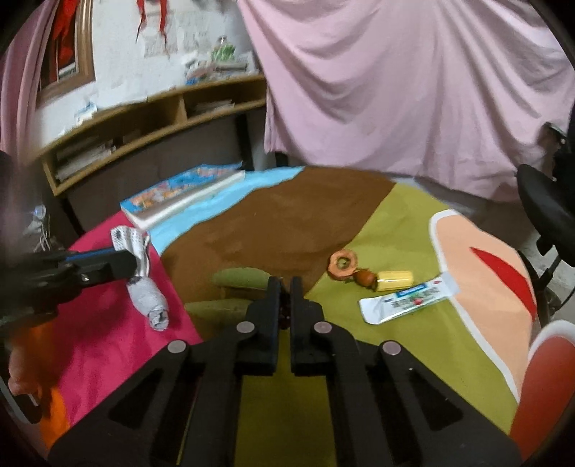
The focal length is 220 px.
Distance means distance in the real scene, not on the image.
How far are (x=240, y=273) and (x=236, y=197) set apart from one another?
0.159m

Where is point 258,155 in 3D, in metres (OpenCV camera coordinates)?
(-0.162, -0.478, 1.359)

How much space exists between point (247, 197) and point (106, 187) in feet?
3.148

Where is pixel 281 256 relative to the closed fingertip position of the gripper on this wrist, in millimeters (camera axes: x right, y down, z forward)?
(-3, -14, 57)

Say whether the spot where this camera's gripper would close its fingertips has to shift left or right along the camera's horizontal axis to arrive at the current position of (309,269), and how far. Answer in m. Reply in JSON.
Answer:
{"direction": "right", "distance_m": 0.020}

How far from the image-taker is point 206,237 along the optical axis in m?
0.214

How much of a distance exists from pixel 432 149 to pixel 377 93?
319 mm

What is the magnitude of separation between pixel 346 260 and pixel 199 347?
138 mm

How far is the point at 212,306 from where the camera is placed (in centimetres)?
14.0

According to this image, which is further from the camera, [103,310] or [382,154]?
[382,154]

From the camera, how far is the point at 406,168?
32.98 inches

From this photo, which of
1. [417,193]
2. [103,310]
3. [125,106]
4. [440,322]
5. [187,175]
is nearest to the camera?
[440,322]

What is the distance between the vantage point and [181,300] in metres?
0.154

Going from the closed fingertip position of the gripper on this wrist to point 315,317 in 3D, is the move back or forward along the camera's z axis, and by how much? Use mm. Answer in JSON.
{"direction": "back", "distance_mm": 45}

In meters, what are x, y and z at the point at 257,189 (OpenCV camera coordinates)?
(-0.036, -0.054, 0.294)

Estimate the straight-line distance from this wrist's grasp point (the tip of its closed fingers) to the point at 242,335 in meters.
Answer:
0.061

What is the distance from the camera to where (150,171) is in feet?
3.163

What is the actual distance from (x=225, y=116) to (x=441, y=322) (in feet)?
3.209

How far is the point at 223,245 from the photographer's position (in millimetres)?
202

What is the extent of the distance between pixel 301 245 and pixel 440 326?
136 mm

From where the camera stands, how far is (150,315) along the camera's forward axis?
101 mm

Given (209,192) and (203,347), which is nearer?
(203,347)

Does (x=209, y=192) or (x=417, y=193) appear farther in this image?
(x=209, y=192)

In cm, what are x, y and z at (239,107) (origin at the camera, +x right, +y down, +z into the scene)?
(-19.6, -53.7, 85.2)

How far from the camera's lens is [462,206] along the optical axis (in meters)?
0.749

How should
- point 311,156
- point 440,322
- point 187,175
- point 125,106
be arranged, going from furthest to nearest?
point 311,156 → point 125,106 → point 187,175 → point 440,322

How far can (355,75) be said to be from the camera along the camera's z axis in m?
0.705
